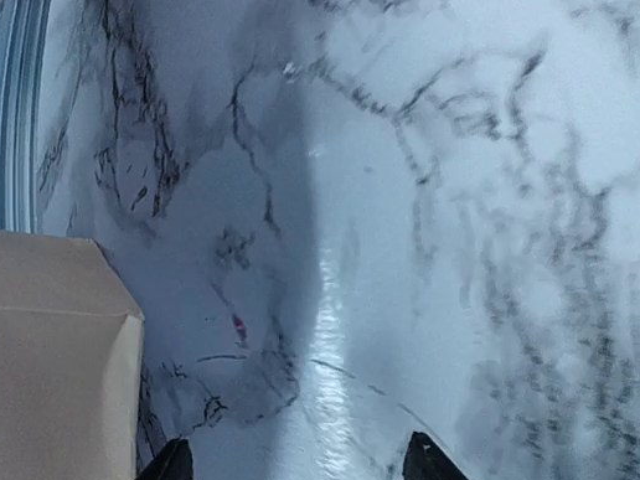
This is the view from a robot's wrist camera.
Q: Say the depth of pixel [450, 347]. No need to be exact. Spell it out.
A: four inches
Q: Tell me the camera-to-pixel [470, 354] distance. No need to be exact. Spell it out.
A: four inches
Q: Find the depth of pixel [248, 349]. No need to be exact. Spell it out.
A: five inches
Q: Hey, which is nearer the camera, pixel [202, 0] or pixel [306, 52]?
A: pixel [306, 52]
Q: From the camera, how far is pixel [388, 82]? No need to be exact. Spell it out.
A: five inches
